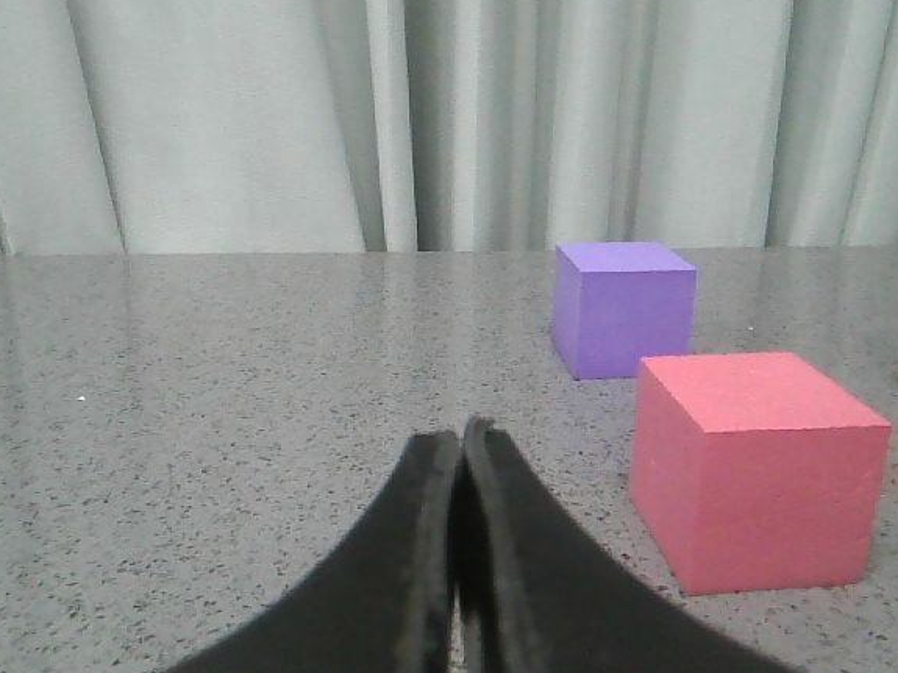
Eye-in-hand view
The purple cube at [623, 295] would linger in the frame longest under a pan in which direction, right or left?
right
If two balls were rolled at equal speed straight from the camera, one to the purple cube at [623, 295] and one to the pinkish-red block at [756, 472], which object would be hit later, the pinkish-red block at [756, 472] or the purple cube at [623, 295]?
the purple cube
